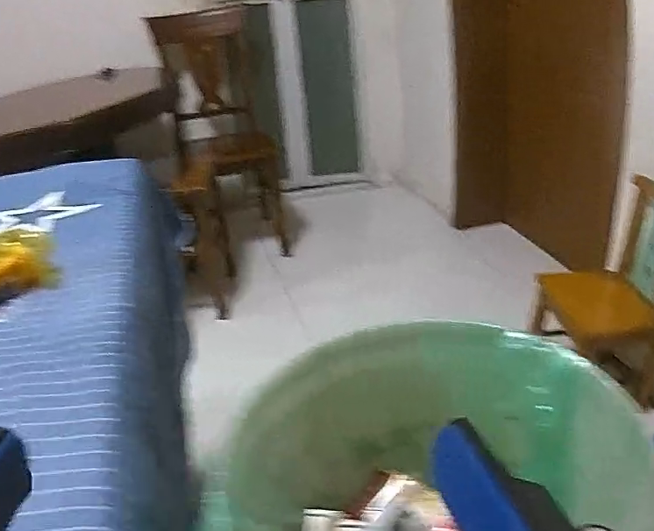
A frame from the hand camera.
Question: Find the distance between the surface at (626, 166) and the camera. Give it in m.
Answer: Roughly 1.18 m.

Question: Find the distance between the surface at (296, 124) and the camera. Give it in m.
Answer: Roughly 2.45 m.

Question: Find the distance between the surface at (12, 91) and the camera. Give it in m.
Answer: Roughly 1.92 m.

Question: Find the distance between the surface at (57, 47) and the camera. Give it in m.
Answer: Roughly 1.91 m.

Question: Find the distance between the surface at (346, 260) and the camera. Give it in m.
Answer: Roughly 1.95 m.

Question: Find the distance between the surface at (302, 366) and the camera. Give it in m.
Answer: Roughly 0.31 m.

